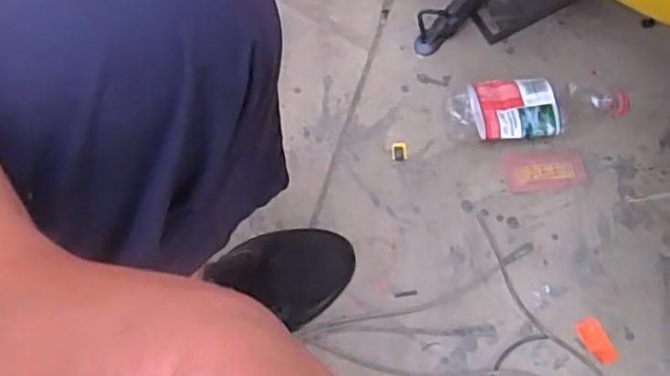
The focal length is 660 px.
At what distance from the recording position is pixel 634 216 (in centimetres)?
75.4

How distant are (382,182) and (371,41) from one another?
189mm

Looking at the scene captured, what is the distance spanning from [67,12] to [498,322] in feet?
1.887

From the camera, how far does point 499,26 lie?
0.808 m

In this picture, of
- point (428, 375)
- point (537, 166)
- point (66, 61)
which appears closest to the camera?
point (66, 61)

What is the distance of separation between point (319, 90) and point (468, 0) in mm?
206

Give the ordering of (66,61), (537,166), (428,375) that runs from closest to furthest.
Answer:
(66,61) → (428,375) → (537,166)

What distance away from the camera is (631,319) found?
719 millimetres

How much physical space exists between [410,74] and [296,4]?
175mm

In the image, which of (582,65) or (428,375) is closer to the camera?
(428,375)

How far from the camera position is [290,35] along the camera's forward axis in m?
0.827

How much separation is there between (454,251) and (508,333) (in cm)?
10.4

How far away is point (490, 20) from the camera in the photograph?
0.805 metres

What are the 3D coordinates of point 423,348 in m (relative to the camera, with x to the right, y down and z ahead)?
(0.094, 0.170, 0.707)

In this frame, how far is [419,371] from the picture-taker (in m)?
0.699

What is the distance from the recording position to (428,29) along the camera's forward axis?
2.693 ft

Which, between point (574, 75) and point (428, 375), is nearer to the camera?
point (428, 375)

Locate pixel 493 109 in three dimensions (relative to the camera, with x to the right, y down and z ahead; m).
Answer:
(0.181, -0.090, 0.758)

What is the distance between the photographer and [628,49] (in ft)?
2.719

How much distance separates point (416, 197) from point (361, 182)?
0.066m

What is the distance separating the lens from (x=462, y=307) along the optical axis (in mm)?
721

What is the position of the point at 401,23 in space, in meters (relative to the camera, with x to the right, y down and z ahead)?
(0.083, -0.208, 0.838)
